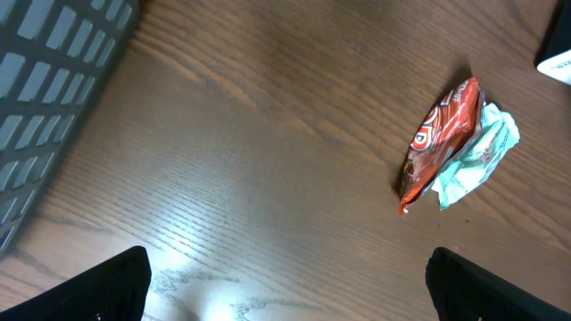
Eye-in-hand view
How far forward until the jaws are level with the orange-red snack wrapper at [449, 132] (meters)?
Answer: Something like 0.22 meters.
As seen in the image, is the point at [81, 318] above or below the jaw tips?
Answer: In the image, the point at [81, 318] is below the jaw tips.
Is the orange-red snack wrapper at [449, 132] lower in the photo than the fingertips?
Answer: No.
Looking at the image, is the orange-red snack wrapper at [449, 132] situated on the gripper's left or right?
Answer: Right, no doubt.
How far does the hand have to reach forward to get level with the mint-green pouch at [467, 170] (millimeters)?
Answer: Estimated 196 millimeters.
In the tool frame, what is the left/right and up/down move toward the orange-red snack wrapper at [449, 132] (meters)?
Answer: Move 0.17 meters to the right and 0.04 meters down.
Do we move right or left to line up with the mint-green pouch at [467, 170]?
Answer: Right, as far as I can tell.
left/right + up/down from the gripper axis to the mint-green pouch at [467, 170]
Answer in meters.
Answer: In the gripper's frame, pointing the fingers straight at the mint-green pouch at [467, 170] calls for a shift of 0.19 meters to the right and 0.07 meters down.
